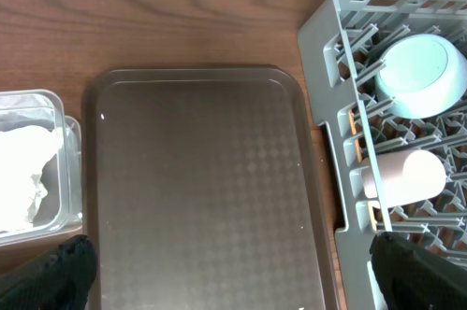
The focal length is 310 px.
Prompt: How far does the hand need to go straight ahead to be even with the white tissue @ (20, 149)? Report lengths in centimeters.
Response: 21.9 cm in the pointing direction.

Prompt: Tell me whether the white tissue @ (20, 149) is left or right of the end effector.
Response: Going by the photo, left.

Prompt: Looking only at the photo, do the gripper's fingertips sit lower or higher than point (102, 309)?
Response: The gripper's fingertips are higher in the photo.

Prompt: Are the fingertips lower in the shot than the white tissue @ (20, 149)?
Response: Yes.

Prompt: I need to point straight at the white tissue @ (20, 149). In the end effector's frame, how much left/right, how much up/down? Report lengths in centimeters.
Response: Shift 23.0 cm to the left and 7.9 cm down.

